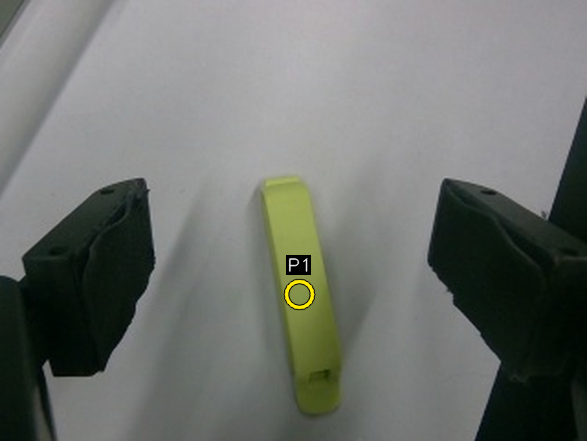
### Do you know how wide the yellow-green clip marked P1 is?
Roughly 1.3 cm.

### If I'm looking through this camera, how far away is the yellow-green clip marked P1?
That's 10.8 cm.

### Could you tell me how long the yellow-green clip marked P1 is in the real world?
close to 6.8 cm

